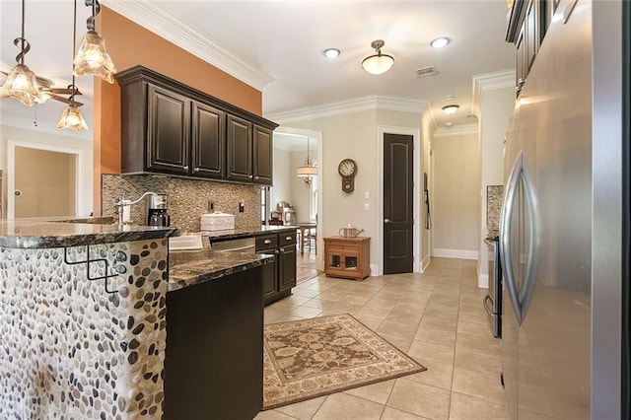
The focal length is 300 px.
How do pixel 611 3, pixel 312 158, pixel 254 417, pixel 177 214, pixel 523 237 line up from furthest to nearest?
1. pixel 312 158
2. pixel 177 214
3. pixel 254 417
4. pixel 523 237
5. pixel 611 3

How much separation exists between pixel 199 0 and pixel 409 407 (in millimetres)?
3700

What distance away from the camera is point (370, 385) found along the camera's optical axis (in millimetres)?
2111

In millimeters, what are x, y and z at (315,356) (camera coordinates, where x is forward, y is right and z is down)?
(2512, -4, 1210)

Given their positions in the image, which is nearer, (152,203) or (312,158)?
(152,203)

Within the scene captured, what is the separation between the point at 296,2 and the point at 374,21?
2.81 feet

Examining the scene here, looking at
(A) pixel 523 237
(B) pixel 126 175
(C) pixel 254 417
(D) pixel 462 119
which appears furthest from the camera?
(D) pixel 462 119

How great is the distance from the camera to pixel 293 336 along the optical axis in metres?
2.88

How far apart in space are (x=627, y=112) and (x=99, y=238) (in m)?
1.23

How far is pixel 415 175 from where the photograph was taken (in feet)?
18.5

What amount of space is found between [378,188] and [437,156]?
2.91m

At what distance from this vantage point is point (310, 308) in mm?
3723

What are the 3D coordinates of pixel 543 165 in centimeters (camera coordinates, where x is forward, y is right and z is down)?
(83, 62, -12)

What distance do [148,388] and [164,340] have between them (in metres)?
0.16

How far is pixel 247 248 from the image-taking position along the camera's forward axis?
3.46 m

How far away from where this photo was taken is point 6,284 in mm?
1458

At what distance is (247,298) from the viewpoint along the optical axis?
163 cm

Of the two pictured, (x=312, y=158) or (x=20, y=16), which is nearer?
(x=20, y=16)

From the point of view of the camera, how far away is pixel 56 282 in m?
1.22

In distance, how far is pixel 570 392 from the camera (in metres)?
0.62

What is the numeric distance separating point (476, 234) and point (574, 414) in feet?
23.1

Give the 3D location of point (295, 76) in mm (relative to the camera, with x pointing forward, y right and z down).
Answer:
(4480, -298, -1970)

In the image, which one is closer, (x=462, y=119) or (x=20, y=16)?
(x=20, y=16)
